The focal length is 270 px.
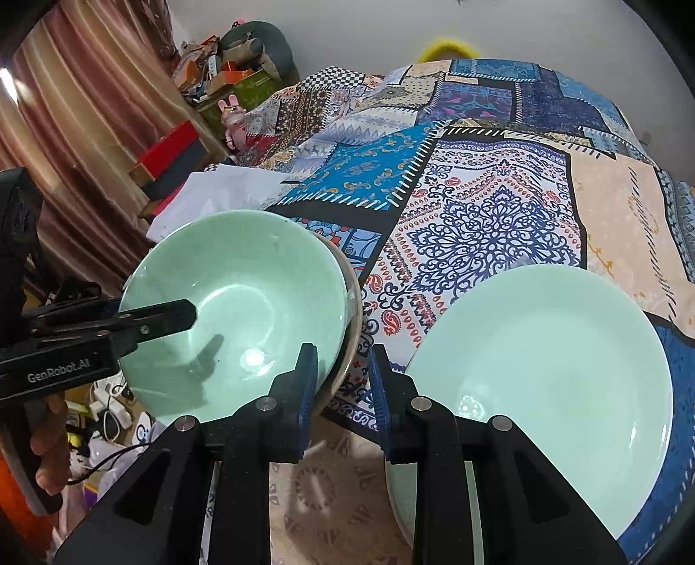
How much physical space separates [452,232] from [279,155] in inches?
23.75

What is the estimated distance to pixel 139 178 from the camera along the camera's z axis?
0.700m

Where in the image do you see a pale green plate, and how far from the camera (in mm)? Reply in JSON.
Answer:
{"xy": [542, 391], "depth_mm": 111}

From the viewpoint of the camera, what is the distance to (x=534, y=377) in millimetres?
116

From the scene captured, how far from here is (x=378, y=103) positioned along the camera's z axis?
483 mm

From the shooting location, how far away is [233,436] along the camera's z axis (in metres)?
0.061

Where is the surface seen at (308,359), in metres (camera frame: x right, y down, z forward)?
(-0.013, 0.028, 0.104)

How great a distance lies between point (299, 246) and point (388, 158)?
0.191 metres

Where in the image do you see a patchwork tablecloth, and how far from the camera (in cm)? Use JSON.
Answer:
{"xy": [478, 208], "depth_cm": 20.3}

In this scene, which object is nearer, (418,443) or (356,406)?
(418,443)

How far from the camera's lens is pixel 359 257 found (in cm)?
21.6

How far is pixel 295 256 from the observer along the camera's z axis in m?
0.161

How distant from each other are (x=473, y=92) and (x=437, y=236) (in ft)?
1.731

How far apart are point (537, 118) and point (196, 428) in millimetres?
623

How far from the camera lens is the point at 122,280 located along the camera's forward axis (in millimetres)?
1200

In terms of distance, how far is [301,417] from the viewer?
0.240 feet

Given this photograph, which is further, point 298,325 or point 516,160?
point 516,160

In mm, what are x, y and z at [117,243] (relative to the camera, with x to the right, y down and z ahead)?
(-1248, -254, 1103)

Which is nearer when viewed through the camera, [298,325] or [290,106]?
[298,325]
